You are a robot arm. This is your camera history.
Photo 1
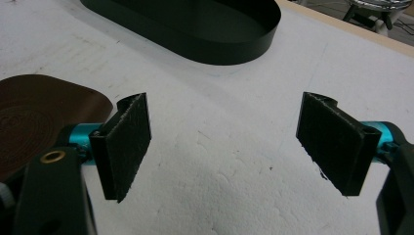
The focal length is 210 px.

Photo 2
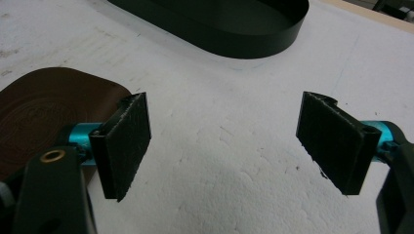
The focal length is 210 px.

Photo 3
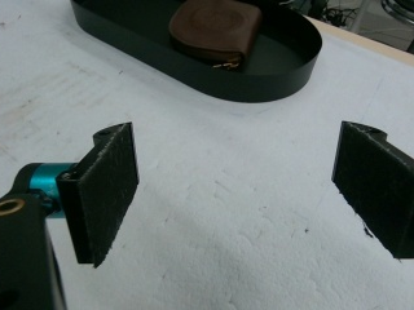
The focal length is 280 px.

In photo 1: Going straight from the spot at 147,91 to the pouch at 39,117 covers 9 cm.
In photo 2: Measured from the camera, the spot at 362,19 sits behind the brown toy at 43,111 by 14 cm.
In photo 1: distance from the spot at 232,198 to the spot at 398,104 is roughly 21 cm
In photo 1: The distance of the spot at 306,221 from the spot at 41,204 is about 15 cm.
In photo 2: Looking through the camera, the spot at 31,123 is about 14 cm away.
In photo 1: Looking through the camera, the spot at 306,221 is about 14 cm away.
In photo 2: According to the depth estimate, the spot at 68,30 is 24 cm from the camera.
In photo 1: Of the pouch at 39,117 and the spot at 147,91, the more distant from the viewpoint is the spot at 147,91.
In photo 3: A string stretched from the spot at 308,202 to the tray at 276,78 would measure 11 cm.
